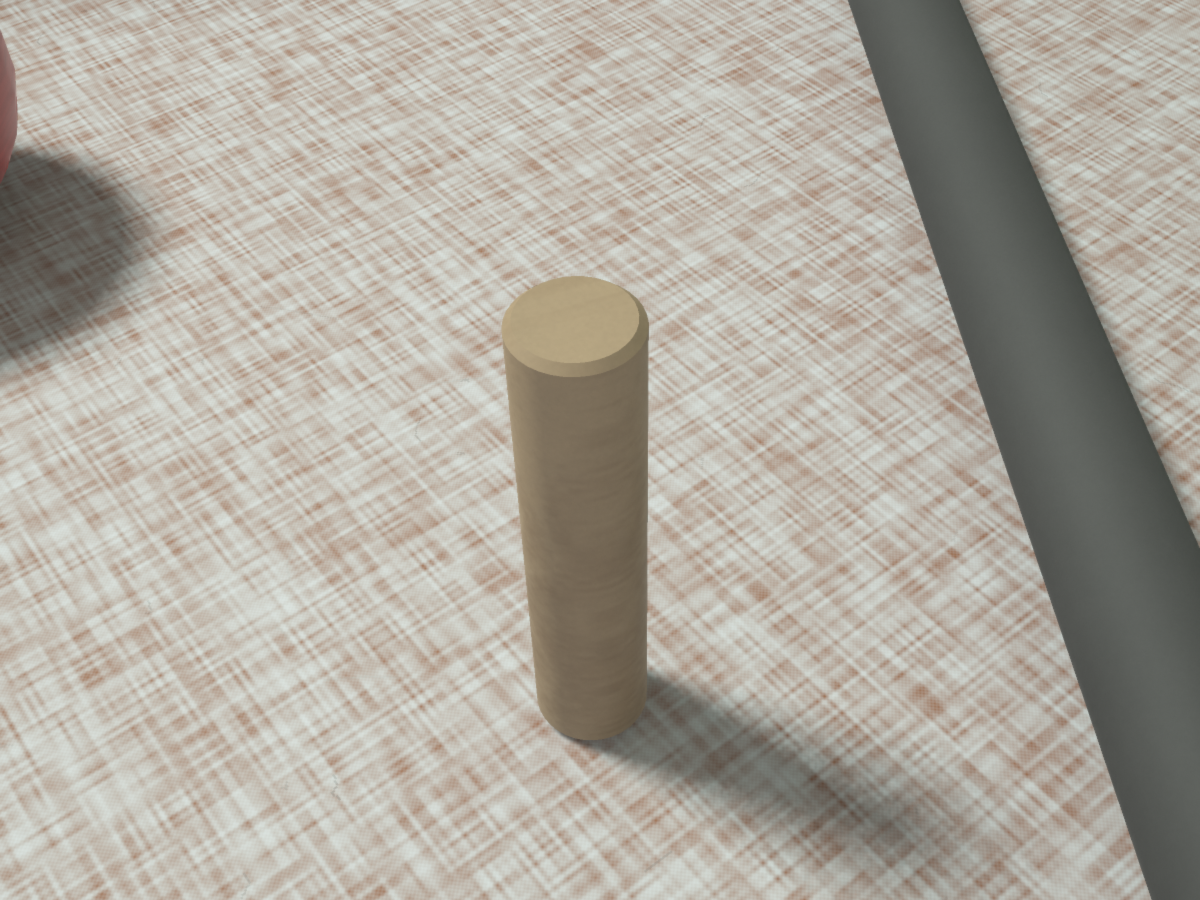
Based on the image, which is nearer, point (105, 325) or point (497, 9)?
point (105, 325)

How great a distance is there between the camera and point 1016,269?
272mm

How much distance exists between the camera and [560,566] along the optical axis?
19.9 centimetres

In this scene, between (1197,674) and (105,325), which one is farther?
(105,325)

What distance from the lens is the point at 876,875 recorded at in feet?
0.71

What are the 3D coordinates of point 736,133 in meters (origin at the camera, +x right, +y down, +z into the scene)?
(0.033, -0.076, 0.346)

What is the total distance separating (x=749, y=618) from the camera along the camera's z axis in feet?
0.82

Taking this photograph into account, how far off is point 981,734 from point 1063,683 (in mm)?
18

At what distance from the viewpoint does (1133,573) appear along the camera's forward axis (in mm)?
223

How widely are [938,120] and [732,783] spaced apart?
156 millimetres

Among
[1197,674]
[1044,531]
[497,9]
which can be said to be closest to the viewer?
[1197,674]

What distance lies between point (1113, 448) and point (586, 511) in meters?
0.10

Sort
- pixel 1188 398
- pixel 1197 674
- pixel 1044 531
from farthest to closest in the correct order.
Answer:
pixel 1188 398, pixel 1044 531, pixel 1197 674

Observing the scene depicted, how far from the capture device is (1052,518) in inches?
9.37

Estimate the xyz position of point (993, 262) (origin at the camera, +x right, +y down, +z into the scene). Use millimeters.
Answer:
(76, -36, 275)

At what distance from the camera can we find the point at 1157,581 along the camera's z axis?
22.1cm

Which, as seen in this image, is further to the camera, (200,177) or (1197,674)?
(200,177)

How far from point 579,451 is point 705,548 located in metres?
0.08

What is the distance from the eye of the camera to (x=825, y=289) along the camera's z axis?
1.006 feet

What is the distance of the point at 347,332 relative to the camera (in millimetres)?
301

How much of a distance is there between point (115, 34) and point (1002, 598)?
0.28 m

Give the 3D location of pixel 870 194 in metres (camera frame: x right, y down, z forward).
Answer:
(0.062, -0.059, 0.328)

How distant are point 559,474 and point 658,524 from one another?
8.1cm
